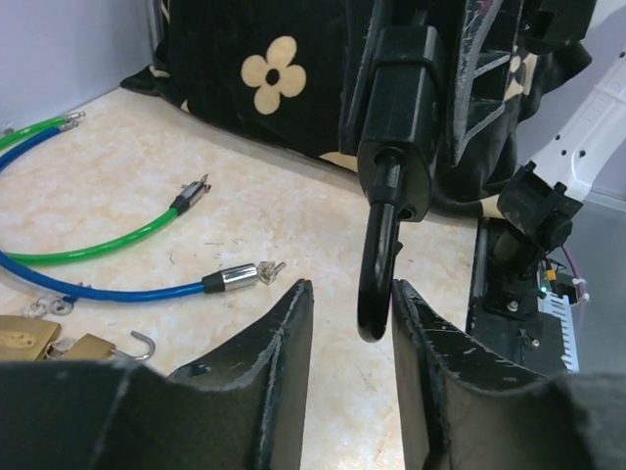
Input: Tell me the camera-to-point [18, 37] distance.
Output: The camera is 66.4 cm from point [18, 37].
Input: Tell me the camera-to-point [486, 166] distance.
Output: The camera is 62.8 cm from point [486, 166].
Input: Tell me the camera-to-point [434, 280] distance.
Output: The camera is 54.9 cm from point [434, 280].
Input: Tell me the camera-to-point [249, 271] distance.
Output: The camera is 50.0 cm from point [249, 271].
